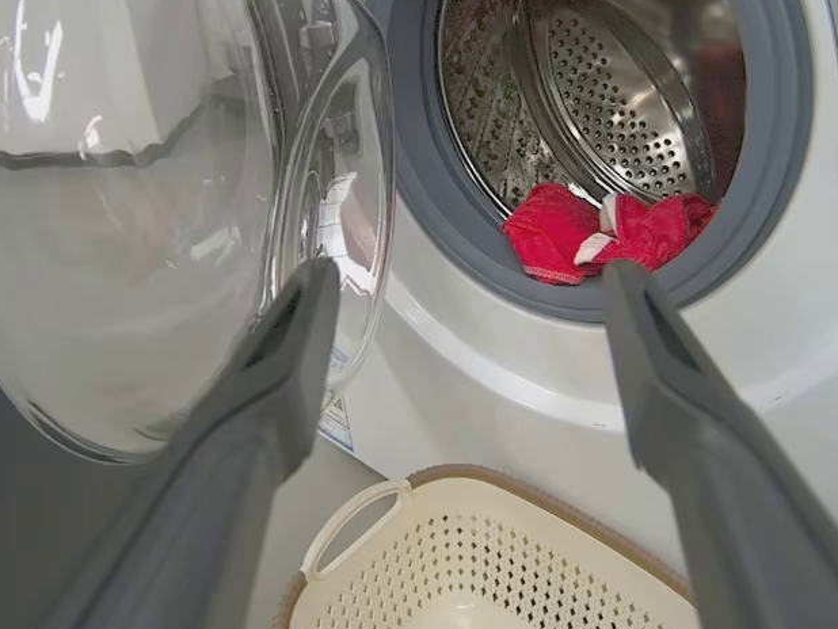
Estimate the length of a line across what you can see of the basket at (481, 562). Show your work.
Actual span: about 27.2 cm
Opposite edges: (304, 562), (659, 562)
Span in pixels = 659 - 304 = 355 px
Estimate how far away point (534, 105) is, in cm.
90.2
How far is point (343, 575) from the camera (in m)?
0.539
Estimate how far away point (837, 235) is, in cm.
36.6
